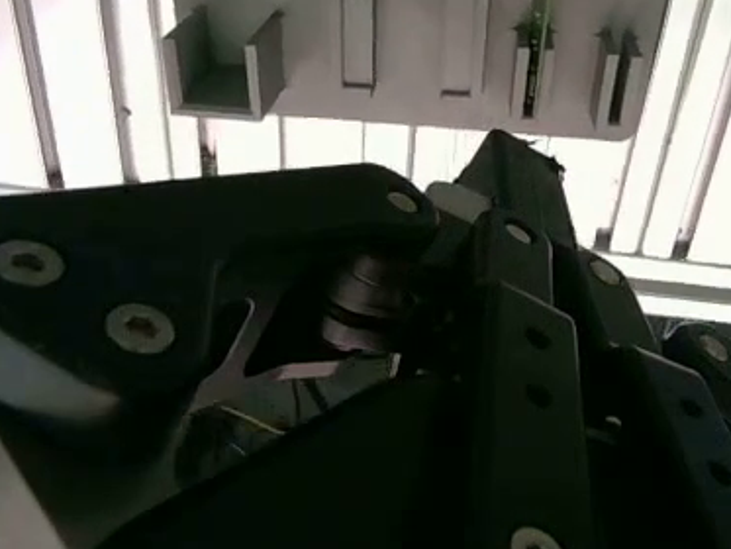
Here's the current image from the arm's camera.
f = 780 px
**Question:** quick q: point (418, 491) under 1.5 inches from the cam?
**Answer:** no

**Question:** What's the depth to point (584, 114)? Round it. Answer in a sentence.
**Answer:** It's 13 inches away.

**Question:** Depth reading at point (655, 48)? Round it. Answer in a sentence.
**Answer:** The camera is 13 inches from point (655, 48).

**Question:** How much extra distance from the camera does point (208, 136) have compared with point (361, 169)? Round it. Answer in a sentence.
**Answer:** It's 11 inches deeper.

**Question:** Which has the lower depth value, point (561, 406) or point (583, 240)? Answer in a sentence.
**Answer:** Point (561, 406) is closer to the camera.

